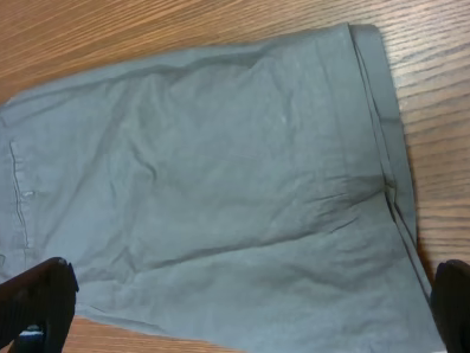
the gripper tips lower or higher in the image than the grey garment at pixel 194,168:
Lower.
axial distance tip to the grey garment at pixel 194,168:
10 inches.
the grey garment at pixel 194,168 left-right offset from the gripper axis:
Left 2 inches.
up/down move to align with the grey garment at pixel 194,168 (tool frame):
Down 4 inches.
